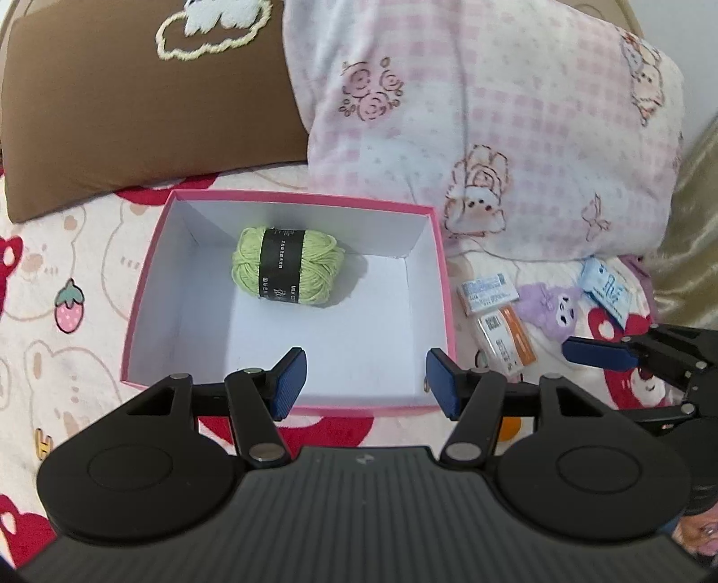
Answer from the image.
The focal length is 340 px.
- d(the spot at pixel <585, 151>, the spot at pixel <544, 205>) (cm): 10.5
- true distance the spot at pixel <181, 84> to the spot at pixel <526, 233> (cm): 50.1
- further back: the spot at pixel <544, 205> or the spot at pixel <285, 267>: spot at pixel <544, 205>
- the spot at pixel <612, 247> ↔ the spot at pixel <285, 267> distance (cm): 51.6
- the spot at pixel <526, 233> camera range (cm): 43.0
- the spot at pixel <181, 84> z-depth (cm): 32.2
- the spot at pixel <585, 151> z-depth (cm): 36.7
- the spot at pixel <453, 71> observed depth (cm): 30.8
